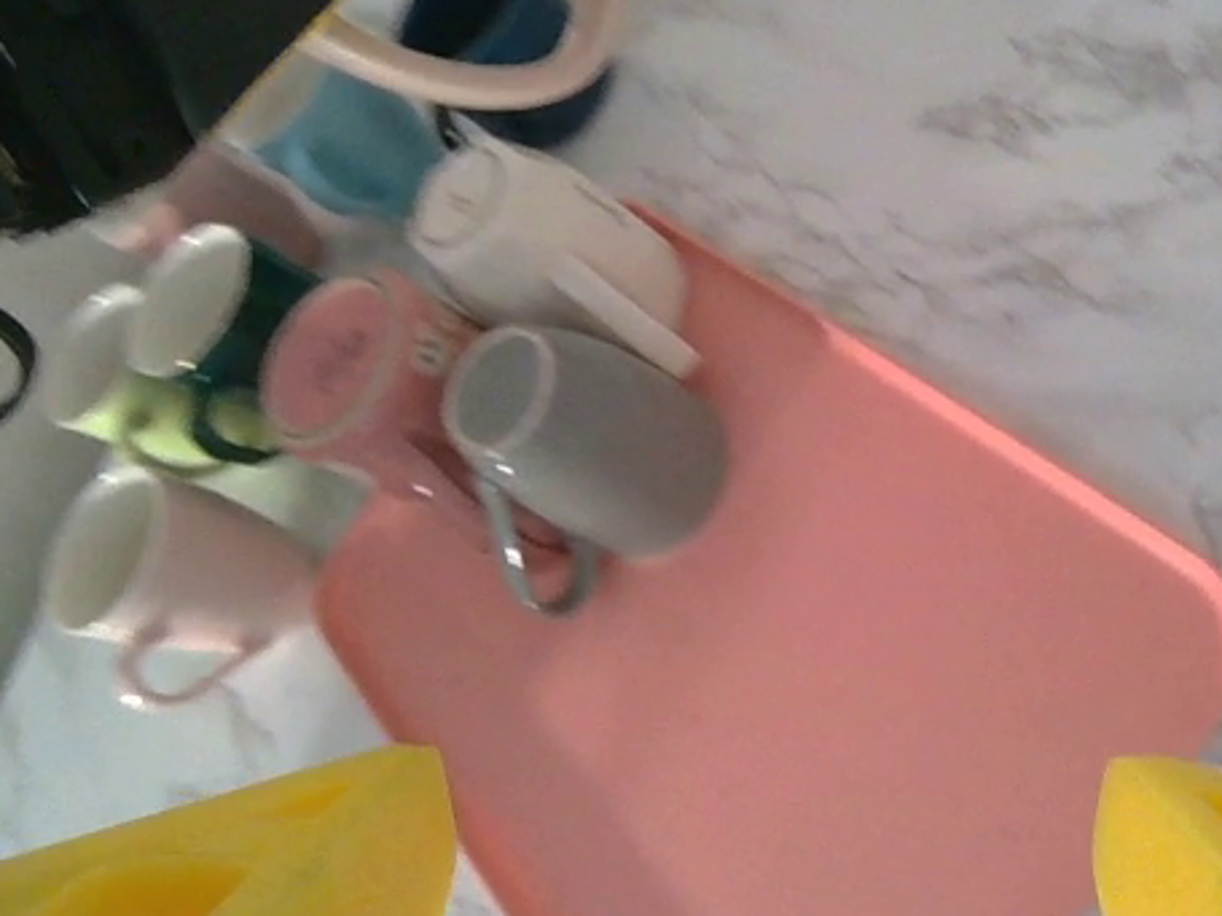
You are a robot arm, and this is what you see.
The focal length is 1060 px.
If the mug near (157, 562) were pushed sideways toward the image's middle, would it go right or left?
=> Right
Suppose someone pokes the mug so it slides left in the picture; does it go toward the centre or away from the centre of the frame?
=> Away from the centre
